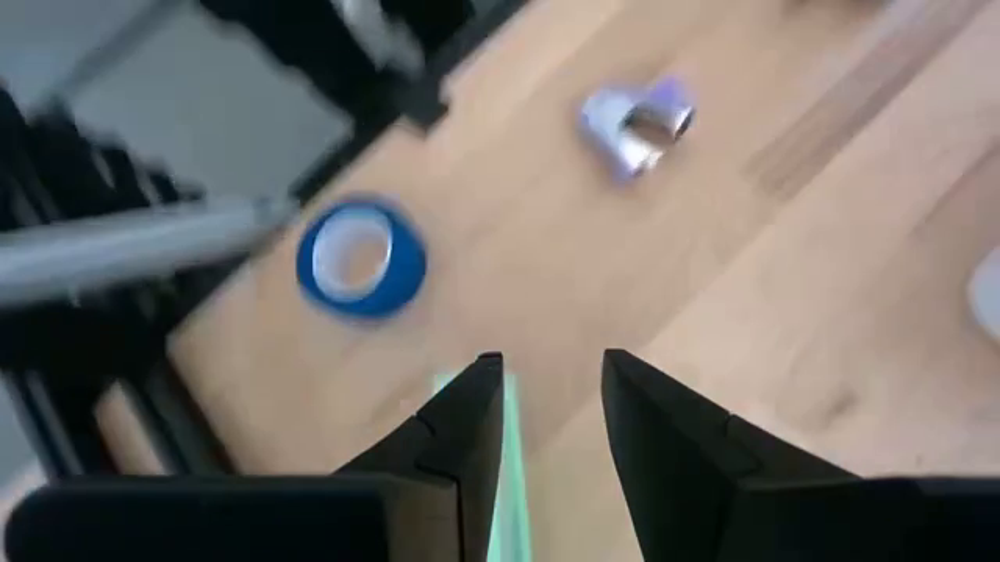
width across the blue tape roll: 6.2 cm.
the blue tape roll depth (from camera): 25.2 cm.
